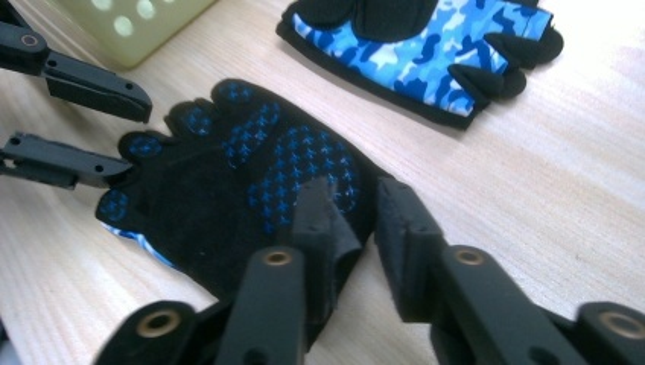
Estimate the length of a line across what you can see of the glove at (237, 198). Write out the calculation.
Actual size ≈ 7.6 cm
Edges: (190, 276), (295, 106)
Apparent size = √((295 − 190)² + (276 − 106)²) = 200 px
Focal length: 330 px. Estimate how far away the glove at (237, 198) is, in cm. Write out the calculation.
Distance from the camera = focal length × actual size / apparent size = 330 × 7.6 / 200 = 12.5 cm
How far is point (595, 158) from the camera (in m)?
0.124
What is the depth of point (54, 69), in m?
0.133
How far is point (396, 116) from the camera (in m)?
0.147
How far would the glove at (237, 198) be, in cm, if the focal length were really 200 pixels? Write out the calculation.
Distance from the camera = focal length × actual size / apparent size = 200 × 7.6 / 200 = 7.6 cm
